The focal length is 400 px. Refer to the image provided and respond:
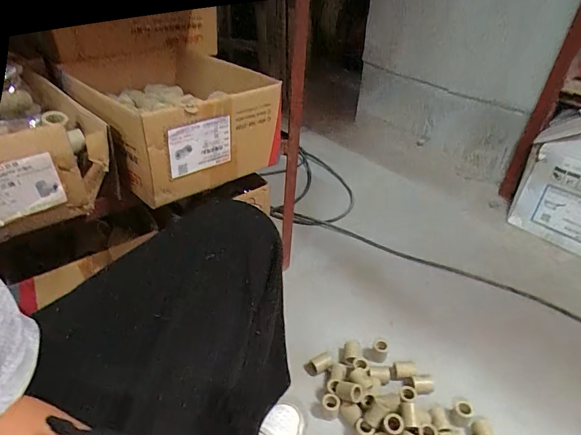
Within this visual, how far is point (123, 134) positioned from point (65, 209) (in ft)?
0.348

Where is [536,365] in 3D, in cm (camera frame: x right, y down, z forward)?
(46.6, 28.1, 76.2)

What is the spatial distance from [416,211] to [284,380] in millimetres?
864

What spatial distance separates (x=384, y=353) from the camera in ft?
2.396

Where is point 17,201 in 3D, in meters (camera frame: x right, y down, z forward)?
(-0.275, -0.016, 0.406)

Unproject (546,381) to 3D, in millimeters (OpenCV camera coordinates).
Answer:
(471, 302, 739)

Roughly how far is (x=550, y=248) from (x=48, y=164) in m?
1.110

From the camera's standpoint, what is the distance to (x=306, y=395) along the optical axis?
0.698 meters

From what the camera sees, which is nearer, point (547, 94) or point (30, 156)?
point (30, 156)

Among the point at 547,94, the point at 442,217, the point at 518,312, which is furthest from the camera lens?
the point at 442,217

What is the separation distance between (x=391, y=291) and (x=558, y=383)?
33.6 cm

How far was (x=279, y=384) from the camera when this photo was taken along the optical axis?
22.02 inches

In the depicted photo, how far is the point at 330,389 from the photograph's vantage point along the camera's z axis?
66.6cm

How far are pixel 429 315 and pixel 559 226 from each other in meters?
0.437

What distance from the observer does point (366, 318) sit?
841 millimetres

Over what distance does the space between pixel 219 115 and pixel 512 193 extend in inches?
37.59

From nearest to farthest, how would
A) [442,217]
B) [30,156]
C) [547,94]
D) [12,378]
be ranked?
1. [12,378]
2. [30,156]
3. [547,94]
4. [442,217]

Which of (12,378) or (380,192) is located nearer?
(12,378)

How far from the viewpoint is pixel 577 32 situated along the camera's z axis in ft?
2.826

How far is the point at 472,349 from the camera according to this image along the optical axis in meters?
0.776

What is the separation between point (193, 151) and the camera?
0.491 metres

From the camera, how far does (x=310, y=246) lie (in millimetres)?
1039

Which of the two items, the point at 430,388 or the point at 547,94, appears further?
the point at 547,94
